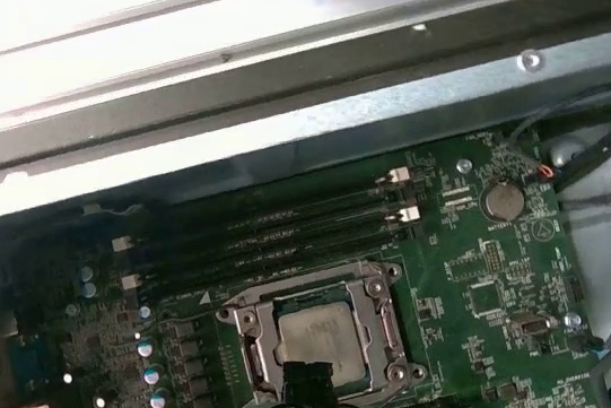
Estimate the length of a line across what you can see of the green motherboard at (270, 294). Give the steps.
Actual span ≈ 30.8 cm
Edges: (15, 288), (582, 303)
Span in the image = √((582 - 15)² + (303 - 288)²) = 567 px
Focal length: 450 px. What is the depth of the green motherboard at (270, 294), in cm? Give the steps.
Depth = focal length × actual span / span in the image = 450 × 30.8 / 567 = 24.4 cm
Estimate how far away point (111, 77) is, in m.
0.276
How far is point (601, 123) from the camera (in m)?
0.256
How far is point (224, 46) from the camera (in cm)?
27.4
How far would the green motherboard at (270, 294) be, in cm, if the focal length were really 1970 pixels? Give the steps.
Depth = focal length × actual span / span in the image = 1970 × 30.8 / 567 = 107.0 cm
